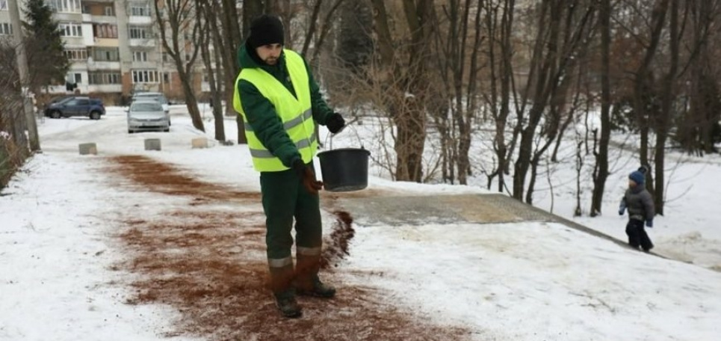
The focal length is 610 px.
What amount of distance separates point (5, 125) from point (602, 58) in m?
14.4

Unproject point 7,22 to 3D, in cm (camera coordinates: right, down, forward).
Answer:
(-2866, -1203, 4941)

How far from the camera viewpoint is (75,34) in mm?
60000

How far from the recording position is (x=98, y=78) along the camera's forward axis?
62.9 meters

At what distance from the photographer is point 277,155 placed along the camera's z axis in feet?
11.4

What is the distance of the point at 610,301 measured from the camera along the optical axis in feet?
14.0

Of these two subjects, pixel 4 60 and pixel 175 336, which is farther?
pixel 4 60

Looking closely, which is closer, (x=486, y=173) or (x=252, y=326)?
(x=252, y=326)

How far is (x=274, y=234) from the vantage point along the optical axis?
12.5 ft

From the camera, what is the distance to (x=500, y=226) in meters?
6.41

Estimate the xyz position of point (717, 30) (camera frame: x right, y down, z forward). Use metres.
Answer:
(11.03, -4.33, 18.81)

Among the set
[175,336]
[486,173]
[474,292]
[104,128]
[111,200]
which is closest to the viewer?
[175,336]

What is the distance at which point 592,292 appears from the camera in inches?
174

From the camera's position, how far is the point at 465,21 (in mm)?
17688

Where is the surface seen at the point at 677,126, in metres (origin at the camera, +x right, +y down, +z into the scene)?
(12.47, -1.75, 23.98)

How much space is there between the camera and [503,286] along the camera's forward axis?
4.52 metres

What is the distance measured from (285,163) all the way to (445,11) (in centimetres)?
1471

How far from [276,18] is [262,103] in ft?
1.69

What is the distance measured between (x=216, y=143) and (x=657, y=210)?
43.1ft

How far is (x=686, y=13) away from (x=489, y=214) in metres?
13.2

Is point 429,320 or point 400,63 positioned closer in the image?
point 429,320

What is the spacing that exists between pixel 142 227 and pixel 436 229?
309 cm

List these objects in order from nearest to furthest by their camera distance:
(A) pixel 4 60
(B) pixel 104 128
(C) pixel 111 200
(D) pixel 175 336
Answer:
(D) pixel 175 336, (C) pixel 111 200, (A) pixel 4 60, (B) pixel 104 128
